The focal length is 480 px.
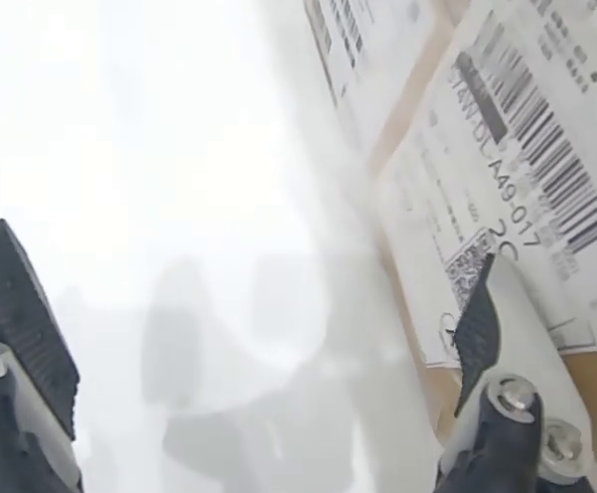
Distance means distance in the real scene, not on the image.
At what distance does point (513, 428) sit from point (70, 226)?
189 millimetres

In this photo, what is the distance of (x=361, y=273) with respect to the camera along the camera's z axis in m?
0.21

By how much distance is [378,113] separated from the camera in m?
0.18

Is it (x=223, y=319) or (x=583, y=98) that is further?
(x=223, y=319)

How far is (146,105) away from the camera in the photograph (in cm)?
22.8

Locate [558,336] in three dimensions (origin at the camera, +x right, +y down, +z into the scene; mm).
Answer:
(55, 19, 106)

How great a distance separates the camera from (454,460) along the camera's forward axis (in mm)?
81

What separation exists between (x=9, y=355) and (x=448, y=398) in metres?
0.14

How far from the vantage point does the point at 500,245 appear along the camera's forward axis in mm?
121

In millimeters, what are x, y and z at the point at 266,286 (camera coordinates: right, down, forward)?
(-13, 17, 205)

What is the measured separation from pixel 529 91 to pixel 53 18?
0.803 ft

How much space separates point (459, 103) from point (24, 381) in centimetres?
11.9

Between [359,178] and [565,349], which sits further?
[359,178]

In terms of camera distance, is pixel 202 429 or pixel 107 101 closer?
pixel 202 429

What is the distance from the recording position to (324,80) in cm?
24.2

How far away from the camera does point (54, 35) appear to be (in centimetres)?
23.6

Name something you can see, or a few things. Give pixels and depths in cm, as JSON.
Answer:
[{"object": "label", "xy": [558, 191], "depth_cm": 9.8}]

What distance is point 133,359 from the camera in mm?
189
